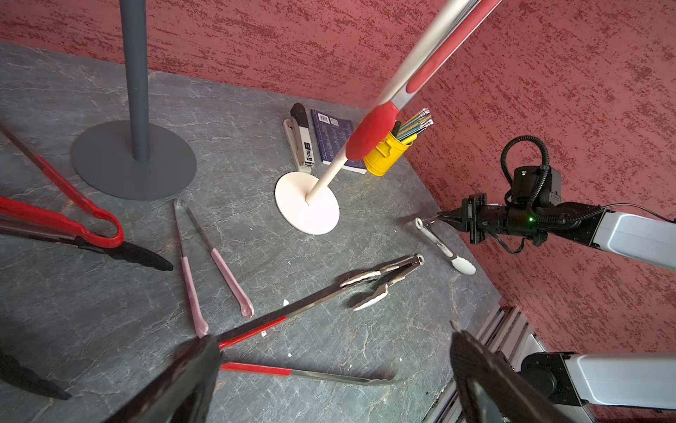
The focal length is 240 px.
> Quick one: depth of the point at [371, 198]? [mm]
597
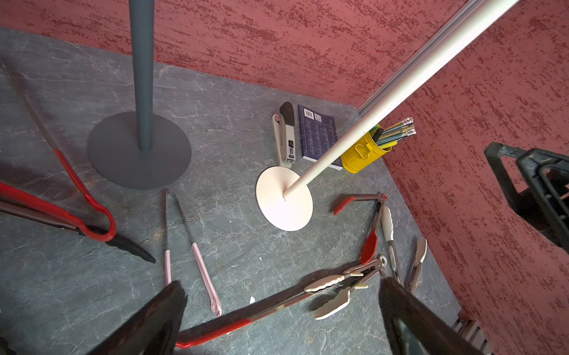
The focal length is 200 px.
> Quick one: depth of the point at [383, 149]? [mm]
556
